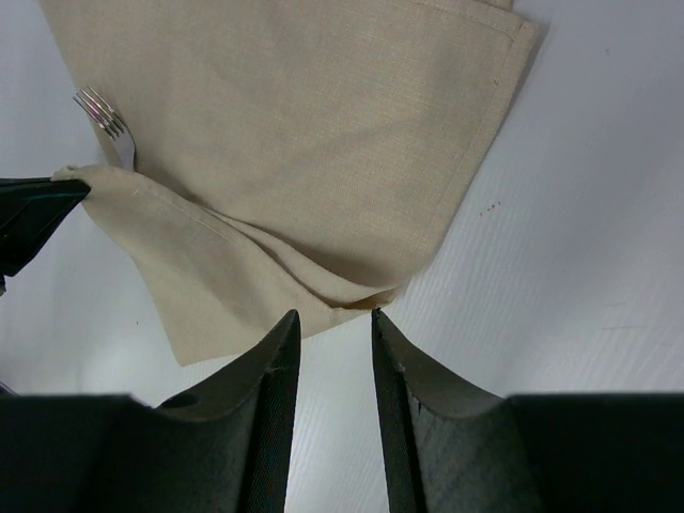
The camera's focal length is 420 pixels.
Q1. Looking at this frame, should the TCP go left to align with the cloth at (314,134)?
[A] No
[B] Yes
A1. B

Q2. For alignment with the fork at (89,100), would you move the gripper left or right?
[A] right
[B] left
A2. B

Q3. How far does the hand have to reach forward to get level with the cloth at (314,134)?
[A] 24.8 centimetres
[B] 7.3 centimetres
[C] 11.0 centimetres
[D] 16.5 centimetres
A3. D

